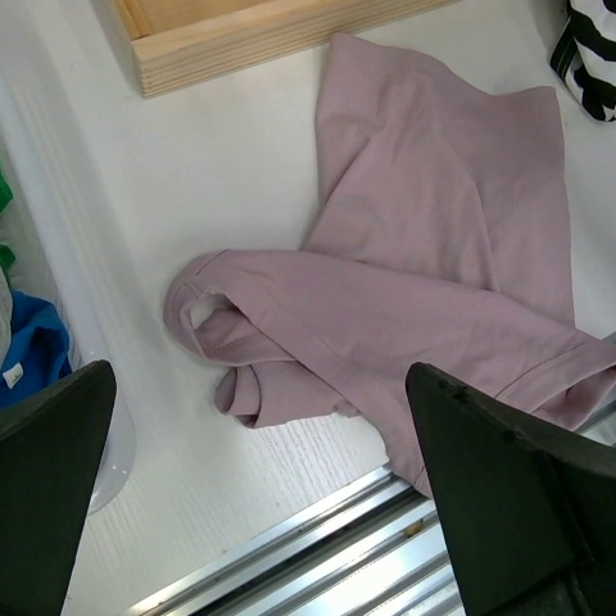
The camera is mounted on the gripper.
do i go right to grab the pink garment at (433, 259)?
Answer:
Yes
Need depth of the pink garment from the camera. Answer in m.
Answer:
0.412
